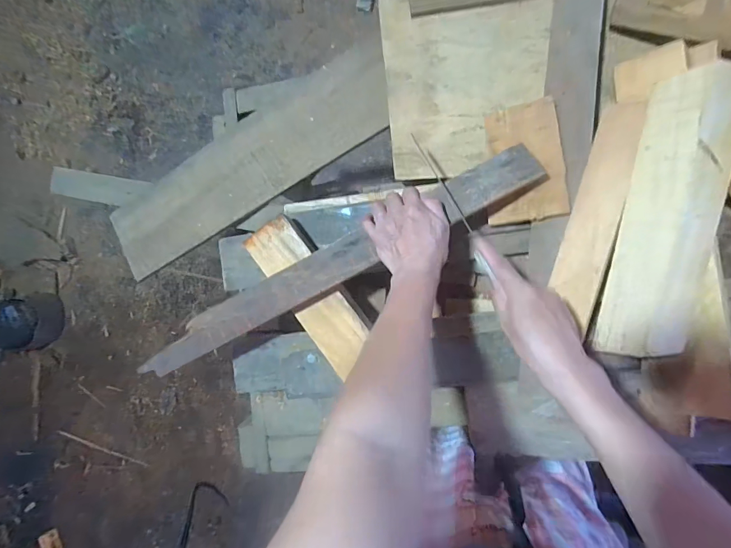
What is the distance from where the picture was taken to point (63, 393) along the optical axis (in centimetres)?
141.1

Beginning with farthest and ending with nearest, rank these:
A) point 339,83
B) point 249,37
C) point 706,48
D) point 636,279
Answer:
point 249,37 → point 339,83 → point 706,48 → point 636,279

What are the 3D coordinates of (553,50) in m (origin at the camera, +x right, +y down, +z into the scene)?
(0.242, -0.288, 0.487)

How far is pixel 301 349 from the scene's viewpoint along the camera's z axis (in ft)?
1.782

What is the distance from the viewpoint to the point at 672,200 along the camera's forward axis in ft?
1.193

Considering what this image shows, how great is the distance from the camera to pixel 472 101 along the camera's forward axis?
535 mm

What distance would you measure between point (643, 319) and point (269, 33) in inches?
55.01

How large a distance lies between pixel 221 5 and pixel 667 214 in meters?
1.521

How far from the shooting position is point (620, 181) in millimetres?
417

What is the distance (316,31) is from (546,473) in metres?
1.373

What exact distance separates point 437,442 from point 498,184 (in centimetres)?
38.2

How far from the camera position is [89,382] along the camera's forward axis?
4.432ft

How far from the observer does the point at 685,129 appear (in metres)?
0.359

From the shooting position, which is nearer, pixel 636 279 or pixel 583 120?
pixel 636 279

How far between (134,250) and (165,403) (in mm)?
952

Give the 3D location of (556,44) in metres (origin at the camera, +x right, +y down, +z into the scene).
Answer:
(0.245, -0.294, 0.485)

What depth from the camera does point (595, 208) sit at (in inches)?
17.03

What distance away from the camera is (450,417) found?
1.913ft

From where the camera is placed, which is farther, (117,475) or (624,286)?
(117,475)

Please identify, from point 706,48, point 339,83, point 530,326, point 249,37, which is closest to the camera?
point 530,326

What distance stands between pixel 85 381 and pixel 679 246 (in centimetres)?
166.6

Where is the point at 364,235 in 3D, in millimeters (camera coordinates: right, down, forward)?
(-2, -49, 481)

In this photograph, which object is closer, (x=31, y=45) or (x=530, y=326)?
(x=530, y=326)
